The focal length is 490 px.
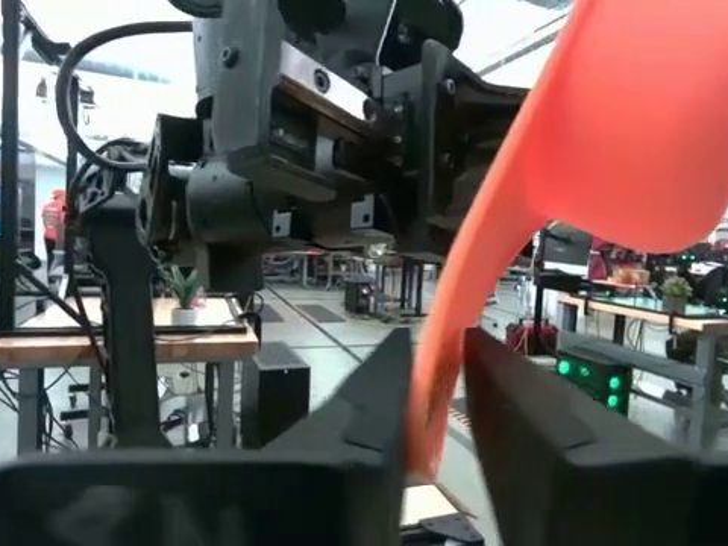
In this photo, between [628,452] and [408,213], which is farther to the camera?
[408,213]

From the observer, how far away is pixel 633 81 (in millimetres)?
84

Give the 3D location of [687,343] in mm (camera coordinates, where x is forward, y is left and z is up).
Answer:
(2925, -2045, -445)

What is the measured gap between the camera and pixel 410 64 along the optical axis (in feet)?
0.68

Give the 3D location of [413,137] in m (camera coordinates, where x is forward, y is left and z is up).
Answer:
(0.161, -0.017, 0.045)

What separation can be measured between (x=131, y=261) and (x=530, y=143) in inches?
18.45

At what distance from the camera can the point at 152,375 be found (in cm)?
48.8

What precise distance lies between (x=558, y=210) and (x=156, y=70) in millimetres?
5132

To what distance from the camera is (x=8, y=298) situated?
1.69 meters

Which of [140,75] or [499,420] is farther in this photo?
[140,75]

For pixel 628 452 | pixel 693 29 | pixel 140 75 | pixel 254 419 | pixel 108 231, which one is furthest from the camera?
pixel 140 75

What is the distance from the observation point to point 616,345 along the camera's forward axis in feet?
10.94

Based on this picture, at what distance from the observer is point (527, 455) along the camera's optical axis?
0.07m

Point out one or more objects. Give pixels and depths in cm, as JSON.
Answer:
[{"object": "bowl", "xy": [672, 123], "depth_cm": 8.5}]

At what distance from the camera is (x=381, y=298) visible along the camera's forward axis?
6368 millimetres

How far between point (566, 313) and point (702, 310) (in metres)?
1.08

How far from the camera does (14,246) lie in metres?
1.69

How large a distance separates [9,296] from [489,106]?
6.406ft
